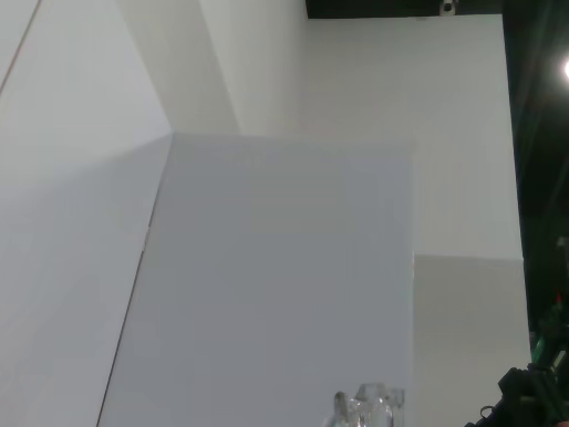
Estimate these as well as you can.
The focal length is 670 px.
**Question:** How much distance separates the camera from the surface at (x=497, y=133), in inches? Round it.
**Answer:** Depth: 95 inches.

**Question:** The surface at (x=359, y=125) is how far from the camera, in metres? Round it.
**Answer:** 2.46 metres.

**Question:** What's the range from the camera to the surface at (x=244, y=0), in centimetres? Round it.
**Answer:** Estimated at 170 centimetres.

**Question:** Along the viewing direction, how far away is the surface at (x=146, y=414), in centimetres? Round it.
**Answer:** 85 centimetres or so.

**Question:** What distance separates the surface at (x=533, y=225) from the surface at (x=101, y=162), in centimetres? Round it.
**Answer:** About 505 centimetres apart.

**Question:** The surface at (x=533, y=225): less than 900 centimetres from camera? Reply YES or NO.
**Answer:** YES

